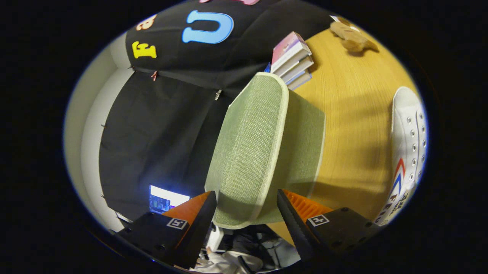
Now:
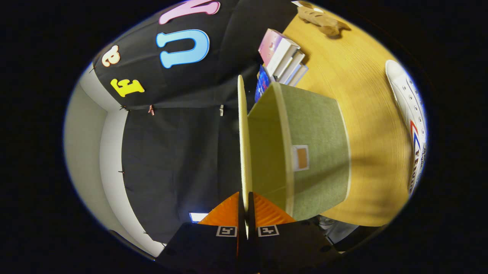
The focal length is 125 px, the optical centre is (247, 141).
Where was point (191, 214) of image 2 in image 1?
[151, 187]
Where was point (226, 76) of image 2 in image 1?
[235, 65]
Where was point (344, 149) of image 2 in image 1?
[312, 165]
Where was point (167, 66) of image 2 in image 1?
[185, 41]
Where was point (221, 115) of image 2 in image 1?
[215, 99]
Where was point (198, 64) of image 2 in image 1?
[213, 47]
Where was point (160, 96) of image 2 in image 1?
[167, 66]
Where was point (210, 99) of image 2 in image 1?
[211, 81]
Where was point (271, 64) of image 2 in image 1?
[276, 63]
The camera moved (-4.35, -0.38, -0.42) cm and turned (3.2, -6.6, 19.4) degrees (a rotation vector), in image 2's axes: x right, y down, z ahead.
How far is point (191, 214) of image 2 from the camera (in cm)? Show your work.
Same point in image 1: (151, 187)
Lens distortion: too large to triangulate
Depth by eye ≈ 70.0 cm
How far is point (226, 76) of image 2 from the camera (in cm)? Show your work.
Same point in image 1: (235, 65)
Lens distortion: too large to triangulate
Depth by eye ≈ 79.3 cm
